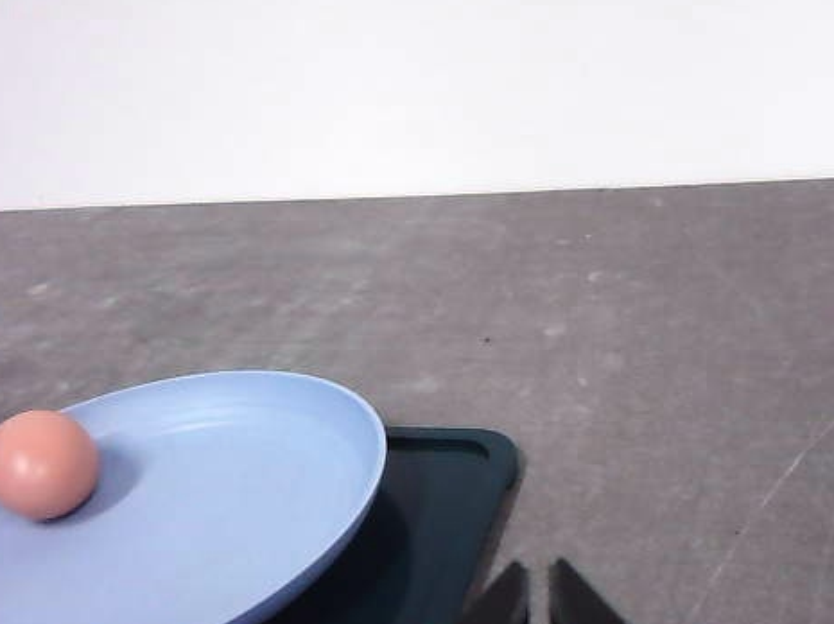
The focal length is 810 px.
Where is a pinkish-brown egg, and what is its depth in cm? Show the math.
Position in the image: (43, 465)
Edges: (0, 424), (80, 504)
Apparent span = sqrt((80 - 0)^2 + (504 - 424)^2) = 113 px
Physical span: about 4.5 cm
Depth = focal length * physical span / apparent span = 810 * 4.5 / 113 = 32.3 cm
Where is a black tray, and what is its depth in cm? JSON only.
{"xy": [422, 571], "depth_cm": 30.8}
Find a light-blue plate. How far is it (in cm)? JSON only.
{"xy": [217, 520], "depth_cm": 34.0}
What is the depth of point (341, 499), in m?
0.336
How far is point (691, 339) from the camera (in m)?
0.458
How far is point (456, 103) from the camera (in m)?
0.684
